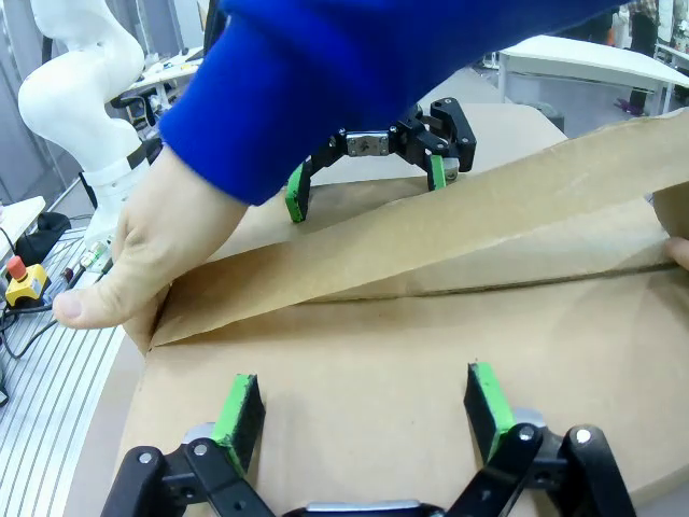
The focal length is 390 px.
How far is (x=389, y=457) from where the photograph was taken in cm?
12.8

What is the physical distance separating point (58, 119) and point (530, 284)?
1.878 feet

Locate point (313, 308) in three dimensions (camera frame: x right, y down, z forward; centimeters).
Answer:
(-1.6, 2.3, 20.3)

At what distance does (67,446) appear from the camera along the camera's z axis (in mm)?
374

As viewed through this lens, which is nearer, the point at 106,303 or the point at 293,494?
the point at 293,494

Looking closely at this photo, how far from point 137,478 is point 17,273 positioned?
0.746 metres

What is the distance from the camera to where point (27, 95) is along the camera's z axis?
35.4 centimetres

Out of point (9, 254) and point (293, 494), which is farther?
point (9, 254)

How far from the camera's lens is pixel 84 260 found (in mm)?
564

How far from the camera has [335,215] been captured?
0.261m

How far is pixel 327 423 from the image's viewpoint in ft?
0.466

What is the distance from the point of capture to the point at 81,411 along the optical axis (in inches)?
16.38

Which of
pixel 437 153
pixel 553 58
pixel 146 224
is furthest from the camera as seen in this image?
pixel 553 58

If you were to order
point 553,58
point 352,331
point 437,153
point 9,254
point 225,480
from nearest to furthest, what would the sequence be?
point 225,480
point 352,331
point 437,153
point 9,254
point 553,58

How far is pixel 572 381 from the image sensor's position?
0.141 meters

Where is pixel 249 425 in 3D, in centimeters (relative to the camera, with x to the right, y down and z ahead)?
(-3.2, 5.4, 12.2)

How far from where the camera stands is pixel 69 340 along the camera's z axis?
515 mm

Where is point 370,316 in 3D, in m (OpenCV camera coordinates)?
(0.013, 0.026, 0.196)

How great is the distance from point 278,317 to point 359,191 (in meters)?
0.124

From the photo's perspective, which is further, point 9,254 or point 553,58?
point 553,58

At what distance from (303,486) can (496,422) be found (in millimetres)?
70

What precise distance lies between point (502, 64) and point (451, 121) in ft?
4.504

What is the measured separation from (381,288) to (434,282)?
2.9 cm
